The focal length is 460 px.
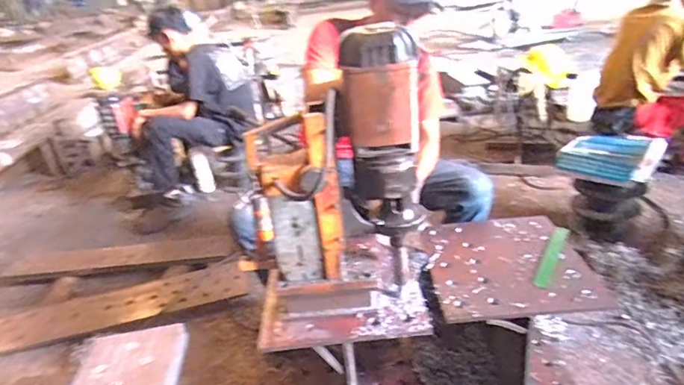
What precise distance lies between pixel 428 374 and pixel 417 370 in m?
0.036

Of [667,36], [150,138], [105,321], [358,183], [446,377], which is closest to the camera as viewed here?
[358,183]

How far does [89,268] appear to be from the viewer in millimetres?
2231

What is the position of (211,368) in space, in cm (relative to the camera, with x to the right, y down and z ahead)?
(-44.0, 59.6, 156.1)

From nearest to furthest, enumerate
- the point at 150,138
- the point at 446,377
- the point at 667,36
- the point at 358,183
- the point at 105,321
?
the point at 358,183
the point at 446,377
the point at 105,321
the point at 667,36
the point at 150,138

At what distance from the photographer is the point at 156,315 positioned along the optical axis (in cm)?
186.2

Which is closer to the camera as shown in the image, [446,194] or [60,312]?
[446,194]

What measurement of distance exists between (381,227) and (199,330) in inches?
43.59

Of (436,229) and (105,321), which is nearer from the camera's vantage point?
(436,229)

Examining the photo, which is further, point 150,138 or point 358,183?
point 150,138

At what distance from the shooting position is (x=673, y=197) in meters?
2.324

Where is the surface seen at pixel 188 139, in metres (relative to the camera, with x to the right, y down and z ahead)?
(-0.939, -0.322, 2.830)

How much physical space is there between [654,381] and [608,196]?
79.4 centimetres

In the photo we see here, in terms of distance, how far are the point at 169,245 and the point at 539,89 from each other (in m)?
2.187

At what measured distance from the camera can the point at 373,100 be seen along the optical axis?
0.866 metres

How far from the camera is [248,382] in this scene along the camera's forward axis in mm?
1458

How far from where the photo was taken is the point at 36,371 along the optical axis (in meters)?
1.639

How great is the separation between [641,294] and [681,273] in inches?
7.34

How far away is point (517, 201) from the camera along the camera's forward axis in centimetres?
242.0

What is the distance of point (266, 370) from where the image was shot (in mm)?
1486

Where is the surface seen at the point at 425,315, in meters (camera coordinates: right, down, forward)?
(0.193, 0.285, 1.071)

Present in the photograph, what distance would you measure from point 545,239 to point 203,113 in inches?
81.69

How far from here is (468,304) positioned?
3.547ft
